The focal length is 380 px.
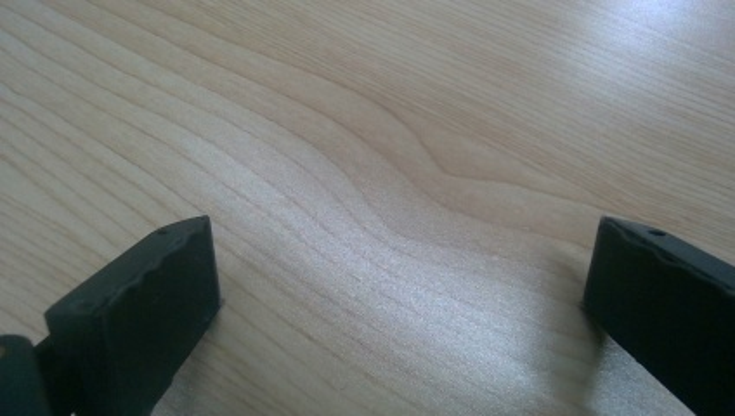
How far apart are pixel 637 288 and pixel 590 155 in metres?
0.057

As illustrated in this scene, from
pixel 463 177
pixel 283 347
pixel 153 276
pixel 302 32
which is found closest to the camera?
pixel 153 276

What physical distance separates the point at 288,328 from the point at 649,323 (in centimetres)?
7.7

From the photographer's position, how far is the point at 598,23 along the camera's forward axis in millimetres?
142

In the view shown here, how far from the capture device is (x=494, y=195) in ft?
0.361

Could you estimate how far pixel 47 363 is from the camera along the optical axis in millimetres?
49

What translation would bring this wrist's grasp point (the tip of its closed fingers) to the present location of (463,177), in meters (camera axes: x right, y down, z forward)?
(0.020, -0.015, 0.000)

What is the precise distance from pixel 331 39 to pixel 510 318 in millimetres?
112

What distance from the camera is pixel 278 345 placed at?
3.63 inches

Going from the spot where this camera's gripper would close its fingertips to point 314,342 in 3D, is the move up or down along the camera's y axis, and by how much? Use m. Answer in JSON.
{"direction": "down", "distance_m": 0.027}

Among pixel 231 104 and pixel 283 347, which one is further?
pixel 231 104

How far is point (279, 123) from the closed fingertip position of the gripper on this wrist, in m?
0.051

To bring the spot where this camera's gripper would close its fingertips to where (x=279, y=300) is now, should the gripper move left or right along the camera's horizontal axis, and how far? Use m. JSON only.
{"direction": "left", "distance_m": 0.031}

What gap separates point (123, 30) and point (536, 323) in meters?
0.172

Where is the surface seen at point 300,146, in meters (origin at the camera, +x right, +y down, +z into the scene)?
(-0.021, -0.019, 0.118)

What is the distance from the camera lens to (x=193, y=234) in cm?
7.3

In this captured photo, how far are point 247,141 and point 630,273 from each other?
0.106m

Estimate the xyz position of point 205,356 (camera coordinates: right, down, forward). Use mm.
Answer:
(-39, 36, 91)

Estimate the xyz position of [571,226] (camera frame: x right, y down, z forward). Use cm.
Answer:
(5.8, 0.5, 10.6)

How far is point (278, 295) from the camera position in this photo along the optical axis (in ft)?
0.320

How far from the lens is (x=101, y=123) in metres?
0.122

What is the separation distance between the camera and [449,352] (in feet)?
0.300

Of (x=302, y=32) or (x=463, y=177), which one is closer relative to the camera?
(x=463, y=177)

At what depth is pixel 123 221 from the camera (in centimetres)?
10.7

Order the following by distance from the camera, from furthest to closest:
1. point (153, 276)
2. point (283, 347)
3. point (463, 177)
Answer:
point (463, 177)
point (283, 347)
point (153, 276)

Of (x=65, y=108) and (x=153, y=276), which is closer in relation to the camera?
(x=153, y=276)

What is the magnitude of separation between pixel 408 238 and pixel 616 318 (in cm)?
5.0
